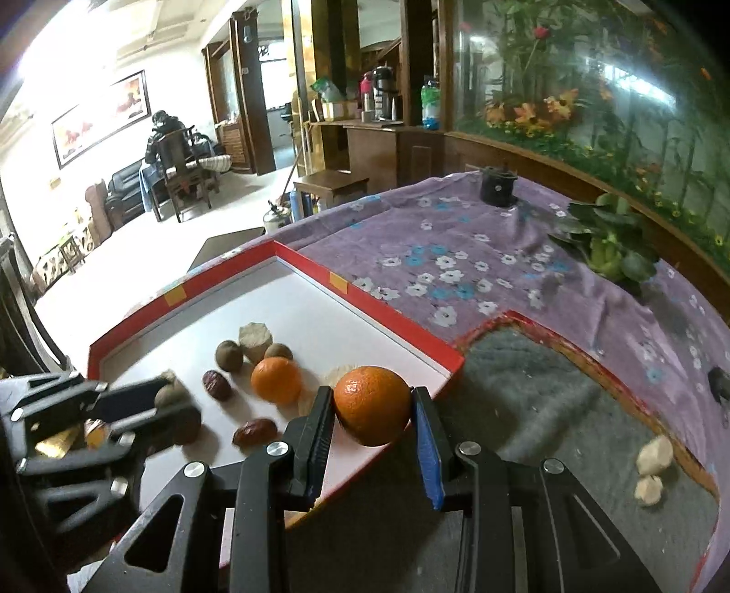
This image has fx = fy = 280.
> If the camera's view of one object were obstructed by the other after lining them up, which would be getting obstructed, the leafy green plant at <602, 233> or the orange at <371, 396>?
The leafy green plant.
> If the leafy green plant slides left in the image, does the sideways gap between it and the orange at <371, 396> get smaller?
Yes.
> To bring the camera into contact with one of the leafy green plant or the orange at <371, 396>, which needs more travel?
The leafy green plant.
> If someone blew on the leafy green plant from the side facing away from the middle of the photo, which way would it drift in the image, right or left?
Left.
